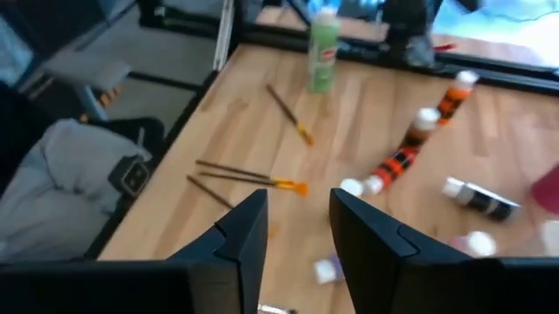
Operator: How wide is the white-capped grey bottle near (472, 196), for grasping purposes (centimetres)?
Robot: Best guess: 3.2 centimetres.
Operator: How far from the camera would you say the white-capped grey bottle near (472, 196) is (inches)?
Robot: About 16.0 inches from the camera.
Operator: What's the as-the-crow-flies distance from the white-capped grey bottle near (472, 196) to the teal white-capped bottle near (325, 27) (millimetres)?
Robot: Roughly 349 millimetres in a straight line.
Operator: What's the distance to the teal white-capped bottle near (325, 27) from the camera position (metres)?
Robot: The depth is 0.477 metres.
